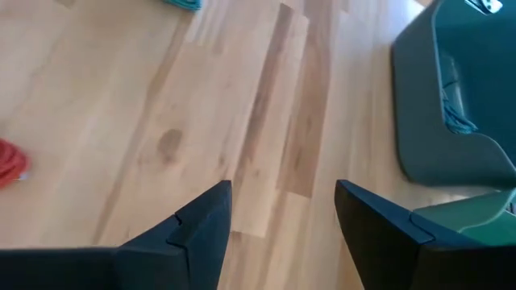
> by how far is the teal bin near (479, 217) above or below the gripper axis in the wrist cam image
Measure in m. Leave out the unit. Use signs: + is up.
-0.081
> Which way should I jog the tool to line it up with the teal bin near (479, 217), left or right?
right
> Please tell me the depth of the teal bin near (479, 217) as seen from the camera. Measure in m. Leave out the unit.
0.222
